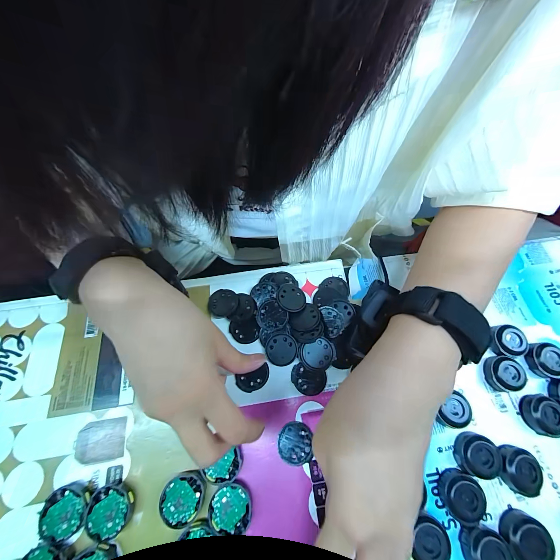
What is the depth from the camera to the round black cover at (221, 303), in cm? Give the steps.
Edge pixels: (207, 303), (238, 303)
Real size across the line of sight ≈ 3.0 cm
Size in pixels = 238 − 207 = 31 px
Focal length ≈ 240 px
Distance = focal length × real size ÷ size in pixels = 240 × 3.0 ÷ 31 = 23.2 cm
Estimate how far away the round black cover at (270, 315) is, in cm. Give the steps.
Edge pixels: (255, 315), (288, 315)
Real size across the line of sight ≈ 3.1 cm
Size in pixels = 288 − 255 = 33 px
Distance = focal length × real size ÷ size in pixels = 240 × 3.1 ÷ 33 = 22.5 cm
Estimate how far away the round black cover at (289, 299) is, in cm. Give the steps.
Edge pixels: (276, 297), (306, 297)
Real size across the line of sight ≈ 2.9 cm
Size in pixels = 306 − 276 = 30 px
Distance = focal length × real size ÷ size in pixels = 240 × 2.9 ÷ 30 = 23.2 cm
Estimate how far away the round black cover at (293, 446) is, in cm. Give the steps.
Edge pixels: (295, 421), (295, 466)
Real size across the line of sight ≈ 3.7 cm
Size in pixels = 466 − 421 = 45 px
Distance = focal length × real size ÷ size in pixels = 240 × 3.7 ÷ 45 = 19.7 cm
